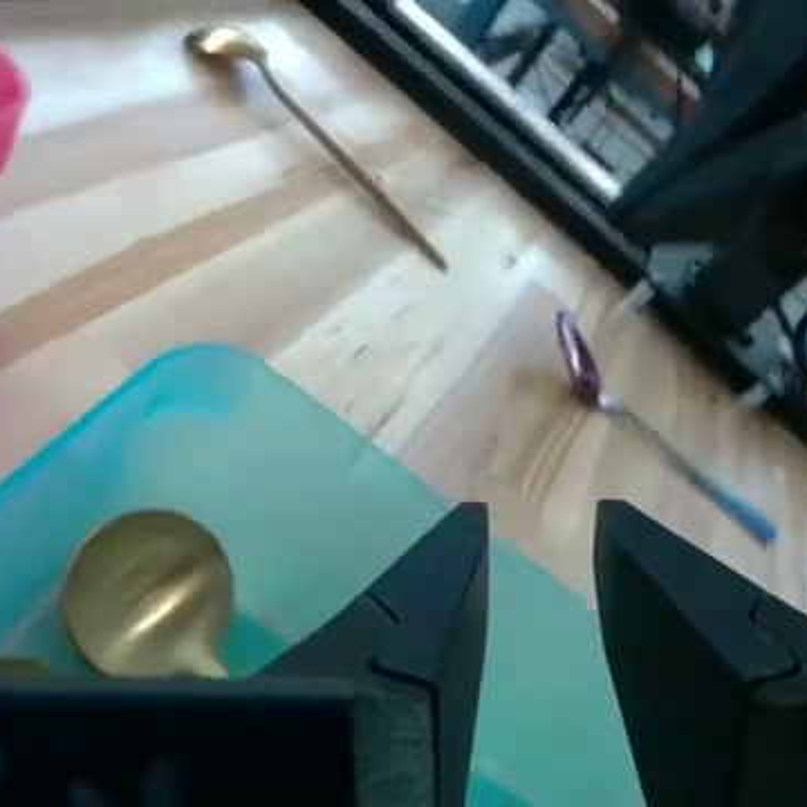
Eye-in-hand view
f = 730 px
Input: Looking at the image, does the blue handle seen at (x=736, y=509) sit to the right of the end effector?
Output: Yes.
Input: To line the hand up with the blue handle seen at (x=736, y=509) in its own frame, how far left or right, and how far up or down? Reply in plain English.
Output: To line the gripper up with the blue handle seen at (x=736, y=509) in its own frame, it should move 12.7 cm to the right and 13.2 cm down.
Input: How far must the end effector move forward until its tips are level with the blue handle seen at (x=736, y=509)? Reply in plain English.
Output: The along-axis distance from the fingertips to the blue handle seen at (x=736, y=509) works out to 26.0 cm.
